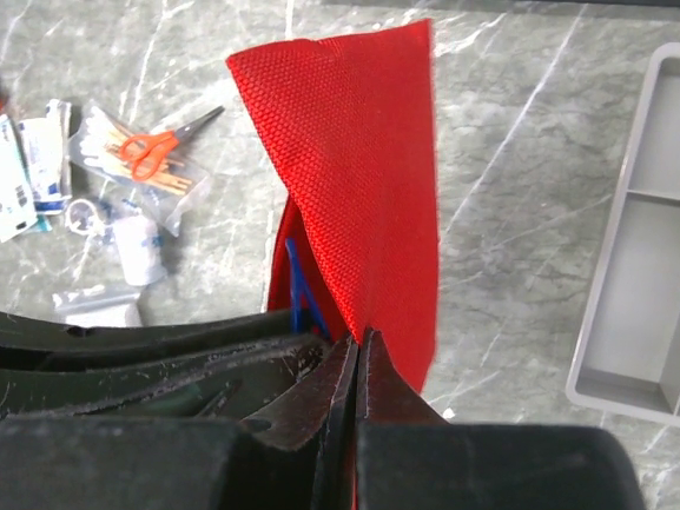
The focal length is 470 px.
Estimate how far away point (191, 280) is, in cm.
41.4
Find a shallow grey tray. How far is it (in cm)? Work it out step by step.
Pixel: (661, 344)
Endpoints: (657, 51), (657, 421)
Size in the image = 421 − 51 = 370 px
Real size ≈ 23.7 cm
Distance = focal length × real size ÷ size in the image = 470 × 23.7 ÷ 370 = 30.1 cm
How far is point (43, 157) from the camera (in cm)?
41.3
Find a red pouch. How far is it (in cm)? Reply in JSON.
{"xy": [340, 106], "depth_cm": 12.3}
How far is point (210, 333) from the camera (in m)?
0.161
